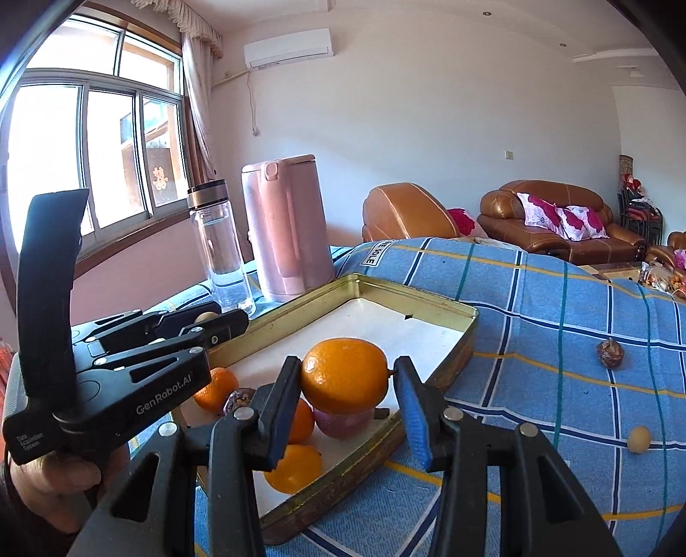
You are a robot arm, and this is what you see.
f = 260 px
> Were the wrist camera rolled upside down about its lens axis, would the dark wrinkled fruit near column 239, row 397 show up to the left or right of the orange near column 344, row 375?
right
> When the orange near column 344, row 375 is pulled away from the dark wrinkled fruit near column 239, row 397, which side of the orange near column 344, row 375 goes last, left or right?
left
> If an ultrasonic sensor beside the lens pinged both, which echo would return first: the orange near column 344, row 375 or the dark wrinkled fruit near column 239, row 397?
the orange
